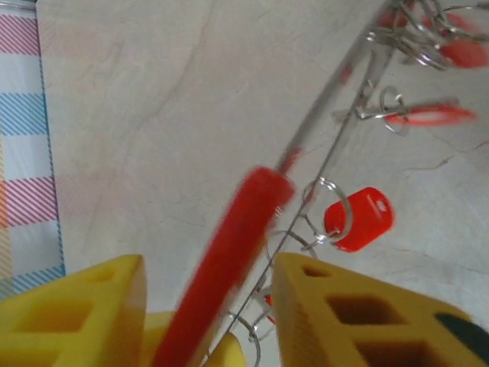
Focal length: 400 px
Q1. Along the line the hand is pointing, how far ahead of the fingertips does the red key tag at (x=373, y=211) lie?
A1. Around 13.8cm

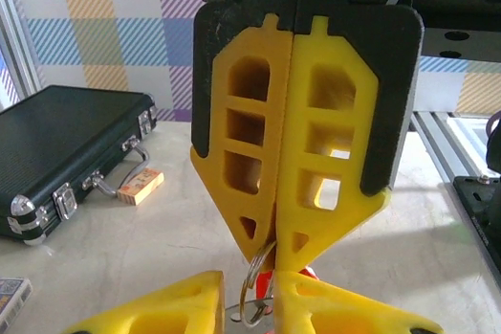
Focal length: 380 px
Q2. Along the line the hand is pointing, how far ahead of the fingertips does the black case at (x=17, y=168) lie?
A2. Around 30.7cm

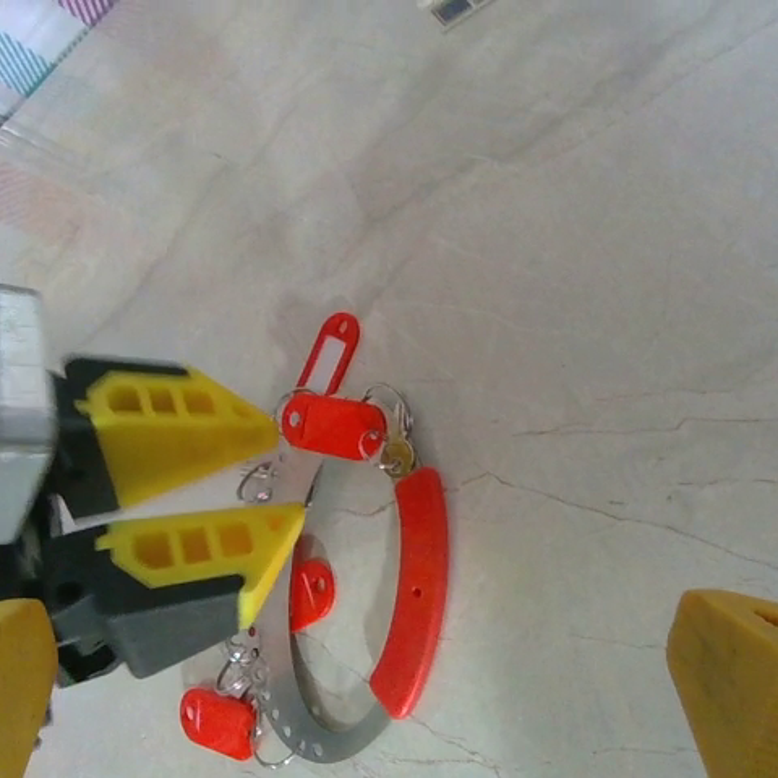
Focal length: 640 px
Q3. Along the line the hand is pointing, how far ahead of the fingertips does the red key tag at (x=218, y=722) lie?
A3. Around 10.5cm

